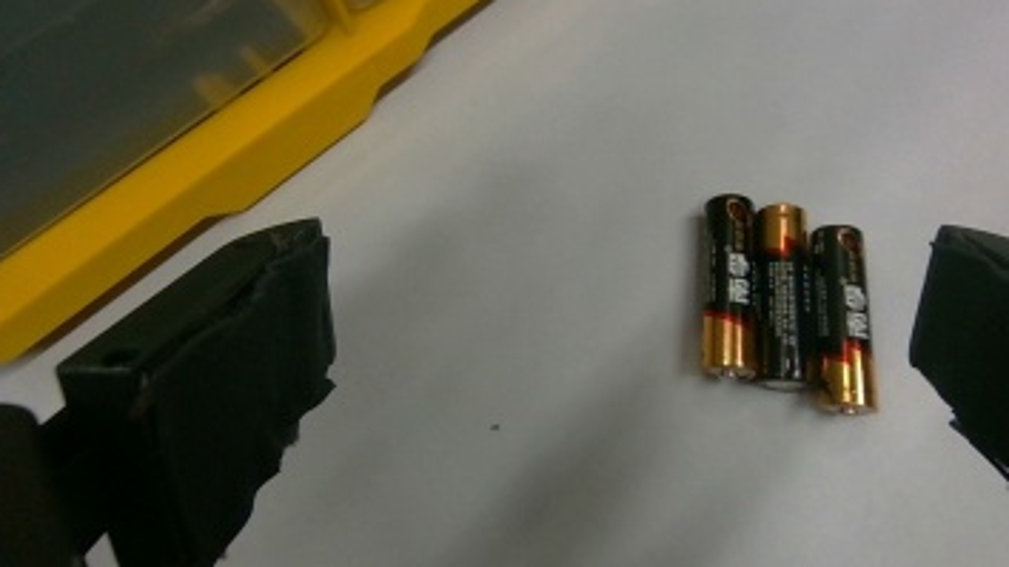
physical length of the black-and-gold battery seen at (779, 229) (centimetres) = 5.0
the black-and-gold battery seen at (779, 229)_width (centimetres) = 1.2
the black-and-gold battery seen at (779, 229) depth estimate (centimetres) = 16.8
range the black-and-gold battery seen at (779, 229) to the yellow drawer organizer seen at (215, 172) (centimetres) = 15.6
